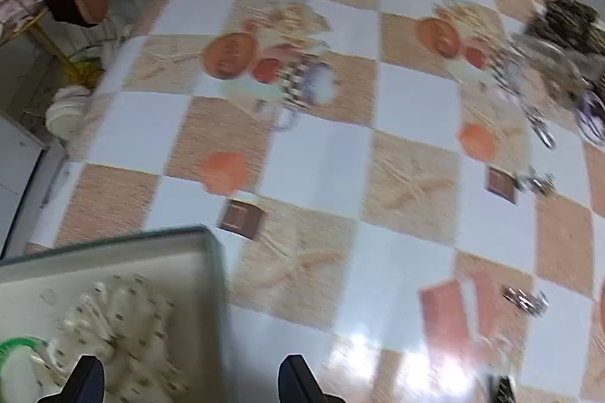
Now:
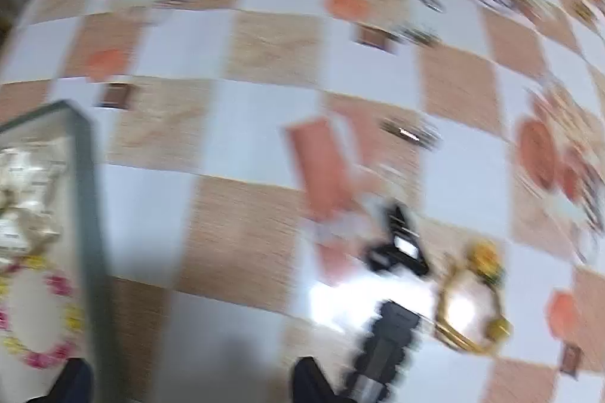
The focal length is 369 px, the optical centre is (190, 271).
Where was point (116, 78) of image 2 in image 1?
[239, 194]
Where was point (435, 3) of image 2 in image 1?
[548, 138]
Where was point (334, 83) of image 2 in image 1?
[465, 239]
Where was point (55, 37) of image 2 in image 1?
[158, 117]
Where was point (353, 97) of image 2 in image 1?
[481, 257]
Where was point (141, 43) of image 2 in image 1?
[268, 153]
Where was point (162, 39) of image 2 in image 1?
[292, 153]
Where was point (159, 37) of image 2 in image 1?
[289, 150]
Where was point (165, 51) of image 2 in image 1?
[297, 171]
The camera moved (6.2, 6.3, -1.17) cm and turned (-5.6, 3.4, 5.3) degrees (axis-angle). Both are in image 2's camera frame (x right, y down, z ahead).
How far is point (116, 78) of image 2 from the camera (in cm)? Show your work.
In image 1: (239, 194)
Lens distortion: too large to triangulate
Depth ≈ 22.4 cm
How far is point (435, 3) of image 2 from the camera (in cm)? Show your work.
In image 1: (548, 138)
Lens distortion: too large to triangulate
Depth ≈ 17.2 cm
